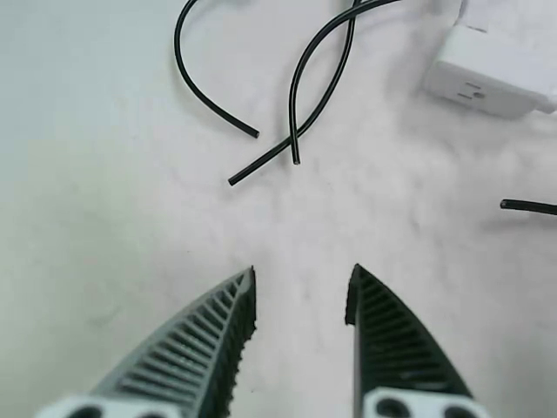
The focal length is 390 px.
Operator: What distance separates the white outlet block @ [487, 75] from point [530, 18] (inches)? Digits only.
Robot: 2.6
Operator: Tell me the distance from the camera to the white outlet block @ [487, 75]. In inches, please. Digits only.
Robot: 6.4
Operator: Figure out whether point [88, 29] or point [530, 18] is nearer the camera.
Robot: point [530, 18]
